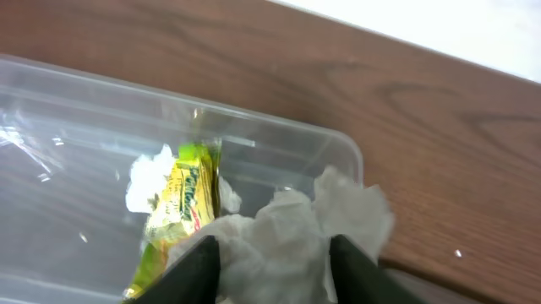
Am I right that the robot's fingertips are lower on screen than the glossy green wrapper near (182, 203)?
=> Yes.
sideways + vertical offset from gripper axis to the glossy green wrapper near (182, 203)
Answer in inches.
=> The gripper should go 2.5 in to the left and 1.7 in down.
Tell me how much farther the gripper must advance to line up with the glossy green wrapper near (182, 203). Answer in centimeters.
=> Around 8.5 cm to go.
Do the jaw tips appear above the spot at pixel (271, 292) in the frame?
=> Yes.
